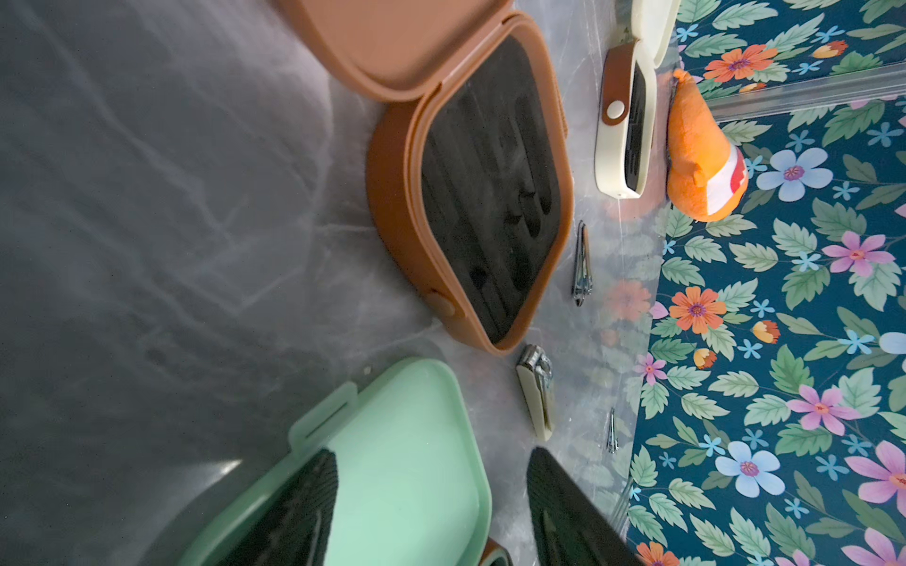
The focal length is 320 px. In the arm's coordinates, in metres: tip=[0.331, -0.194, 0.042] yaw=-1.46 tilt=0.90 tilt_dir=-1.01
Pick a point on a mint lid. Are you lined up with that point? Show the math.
Mint lid: pixel (406, 440)
Where the gripper would land, going straight down: (379, 428)
Error right in the picture ≈ 0.013 m
Error up in the picture ≈ -0.010 m
Picture right, in the arm's axes = (cos(yaw), sin(yaw)) = (cos(-1.46), sin(-1.46)) = (0.111, -0.994)
Picture up, in the arm's axes = (-sin(yaw), cos(yaw)) = (0.994, 0.111)
Move = error right · picture right + error up · picture up = 0.013 · (0.111, -0.994) + (-0.010) · (0.994, 0.111) = (-0.008, -0.014) m
Target = tip + move = (0.331, -0.194) + (-0.008, -0.014) = (0.323, -0.208) m
Distance to move = √((-0.008)² + (-0.014)²) = 0.016 m
Lined up (within 0.02 m)? 0.016 < 0.02, so yes
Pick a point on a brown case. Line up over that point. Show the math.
Brown case: pixel (391, 196)
Where the gripper would land, going straight down: (379, 428)
Error right in the picture ≈ -0.005 m (measured parallel to the ground, though from here the point appears right of the landing spot)
Error up in the picture ≈ 0.074 m
Picture right, in the arm's axes = (cos(yaw), sin(yaw)) = (cos(-1.46), sin(-1.46)) = (0.111, -0.994)
Picture up, in the arm's axes = (-sin(yaw), cos(yaw)) = (0.994, 0.111)
Move = error right · picture right + error up · picture up = -0.005 · (0.111, -0.994) + 0.074 · (0.994, 0.111) = (0.073, 0.013) m
Target = tip + move = (0.331, -0.194) + (0.073, 0.013) = (0.404, -0.181) m
Distance to move = √(0.073² + 0.013²) = 0.074 m
Lined up before moving (within 0.02 m)? 0.074 ≥ 0.02, so no
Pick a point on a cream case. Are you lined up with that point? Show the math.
Cream case: pixel (623, 123)
Where the gripper would land, going straight down: (379, 428)
Error right in the picture ≈ 0.215 m
Error up in the picture ≈ 0.146 m
Picture right, in the arm's axes = (cos(yaw), sin(yaw)) = (cos(-1.46), sin(-1.46)) = (0.111, -0.994)
Picture up, in the arm's axes = (-sin(yaw), cos(yaw)) = (0.994, 0.111)
Move = error right · picture right + error up · picture up = 0.215 · (0.111, -0.994) + 0.146 · (0.994, 0.111) = (0.169, -0.198) m
Target = tip + move = (0.331, -0.194) + (0.169, -0.198) = (0.500, -0.392) m
Distance to move = √(0.169² + (-0.198)²) = 0.260 m
Lined up (within 0.02 m)? 0.260 ≥ 0.02, so no
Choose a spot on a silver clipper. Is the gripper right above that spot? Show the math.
Silver clipper: pixel (582, 265)
Where the gripper would land, going straight down: (379, 428)
Error right in the picture ≈ 0.200 m
Error up in the picture ≈ 0.045 m
Picture right, in the arm's axes = (cos(yaw), sin(yaw)) = (cos(-1.46), sin(-1.46)) = (0.111, -0.994)
Picture up, in the arm's axes = (-sin(yaw), cos(yaw)) = (0.994, 0.111)
Move = error right · picture right + error up · picture up = 0.200 · (0.111, -0.994) + 0.045 · (0.994, 0.111) = (0.067, -0.194) m
Target = tip + move = (0.331, -0.194) + (0.067, -0.194) = (0.398, -0.388) m
Distance to move = √(0.067² + (-0.194)²) = 0.205 m
Lined up (within 0.02 m)? 0.205 ≥ 0.02, so no
